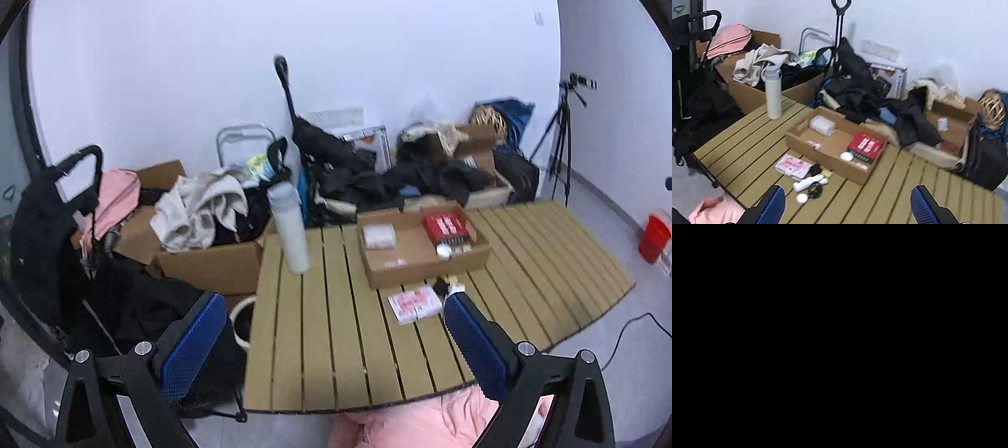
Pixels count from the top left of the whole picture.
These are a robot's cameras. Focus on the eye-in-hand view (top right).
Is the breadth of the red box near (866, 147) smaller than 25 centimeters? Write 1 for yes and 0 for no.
1
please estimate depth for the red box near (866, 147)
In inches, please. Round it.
28 inches
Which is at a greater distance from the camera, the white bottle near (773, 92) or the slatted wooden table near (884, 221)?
The white bottle
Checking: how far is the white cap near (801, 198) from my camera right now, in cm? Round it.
54 centimeters
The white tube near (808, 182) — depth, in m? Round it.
0.57 meters
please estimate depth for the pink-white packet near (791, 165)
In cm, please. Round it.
62 centimeters
